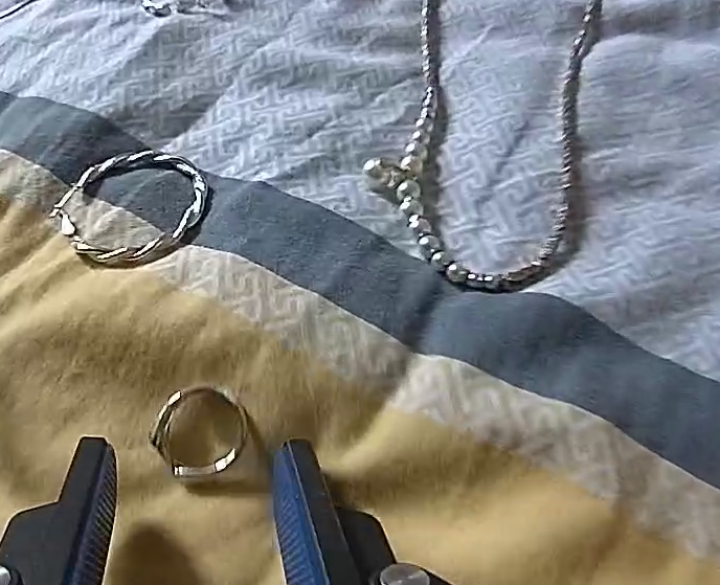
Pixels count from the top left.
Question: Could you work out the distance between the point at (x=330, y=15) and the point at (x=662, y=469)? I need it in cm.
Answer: 17.5 centimeters.

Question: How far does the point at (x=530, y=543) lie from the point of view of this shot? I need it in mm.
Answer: 107 millimeters.

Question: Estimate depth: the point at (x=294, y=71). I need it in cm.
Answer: 19.1 centimeters.

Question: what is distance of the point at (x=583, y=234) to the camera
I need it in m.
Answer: 0.149 meters.

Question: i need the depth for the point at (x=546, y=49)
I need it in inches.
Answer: 7.7 inches.

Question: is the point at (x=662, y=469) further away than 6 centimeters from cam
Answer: Yes.

